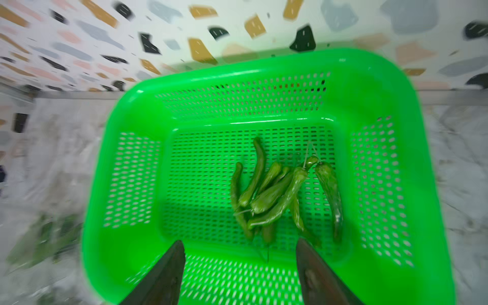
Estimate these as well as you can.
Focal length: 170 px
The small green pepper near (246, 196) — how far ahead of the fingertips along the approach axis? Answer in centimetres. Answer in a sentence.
Measured along the approach axis, the fingertips are short of the small green pepper near (246, 196) by 13 cm.
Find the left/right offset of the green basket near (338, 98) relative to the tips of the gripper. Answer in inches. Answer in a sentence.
Centering the tool tip on the green basket near (338, 98) calls for a sideways translation of 5 in right.
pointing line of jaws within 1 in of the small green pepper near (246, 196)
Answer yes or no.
No.
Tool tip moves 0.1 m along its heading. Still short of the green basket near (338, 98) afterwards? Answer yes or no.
Yes.
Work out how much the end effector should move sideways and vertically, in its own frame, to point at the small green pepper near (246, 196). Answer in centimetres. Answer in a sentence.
The sideways and vertical offset from the gripper's axis to the small green pepper near (246, 196) is 1 cm right and 7 cm down.
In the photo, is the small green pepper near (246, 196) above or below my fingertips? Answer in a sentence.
In the photo, the small green pepper near (246, 196) is above the fingertips.
